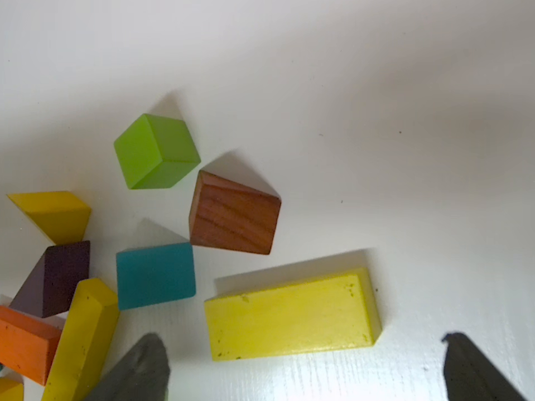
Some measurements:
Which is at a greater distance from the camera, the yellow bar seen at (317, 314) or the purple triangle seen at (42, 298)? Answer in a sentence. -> Of the yellow bar seen at (317, 314) and the purple triangle seen at (42, 298), the camera is farther from the purple triangle.
